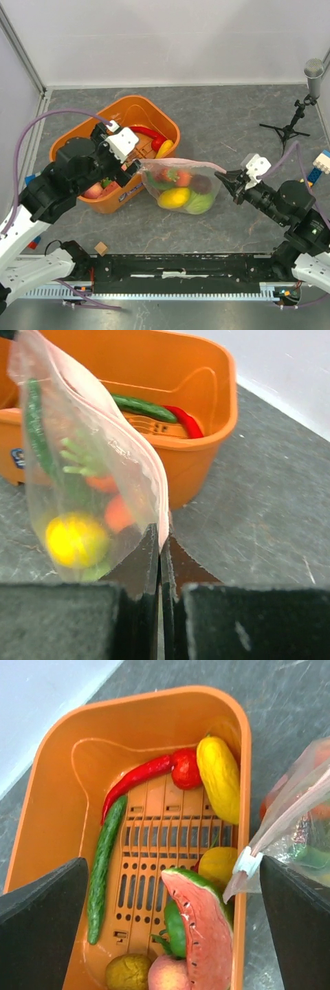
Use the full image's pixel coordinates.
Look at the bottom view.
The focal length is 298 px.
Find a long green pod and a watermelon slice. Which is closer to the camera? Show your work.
Long green pod: pixel (104, 859), depth ≈ 45.1 cm
Watermelon slice: pixel (200, 928), depth ≈ 31.7 cm
Compare the depths: 31.7 < 45.1
Answer: watermelon slice
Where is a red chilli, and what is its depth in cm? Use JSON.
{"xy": [138, 777], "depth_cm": 46.7}
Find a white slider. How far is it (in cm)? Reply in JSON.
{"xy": [246, 863], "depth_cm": 15.3}
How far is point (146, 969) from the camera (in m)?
0.37
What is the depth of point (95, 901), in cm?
43.6
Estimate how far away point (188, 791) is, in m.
0.46
